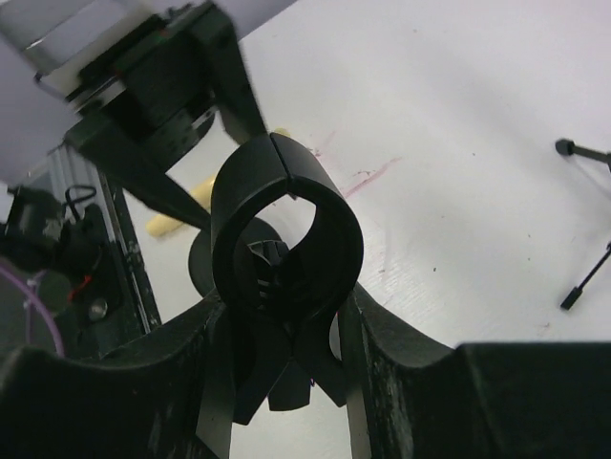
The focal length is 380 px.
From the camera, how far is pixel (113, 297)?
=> 50.5 cm
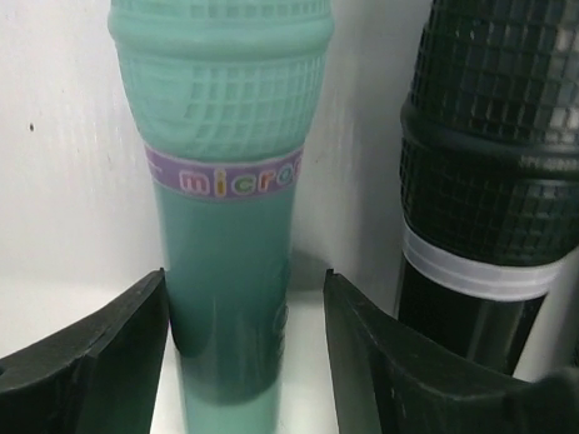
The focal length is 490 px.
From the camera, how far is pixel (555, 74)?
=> 8.5 cm
